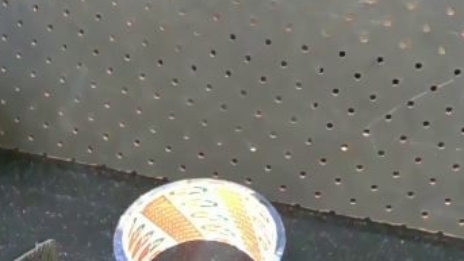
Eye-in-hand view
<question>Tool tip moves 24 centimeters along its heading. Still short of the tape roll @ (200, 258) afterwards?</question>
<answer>no</answer>
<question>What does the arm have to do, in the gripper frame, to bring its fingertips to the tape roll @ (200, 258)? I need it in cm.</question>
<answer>4.7 left, then 14.6 down, then 13.1 forward</answer>
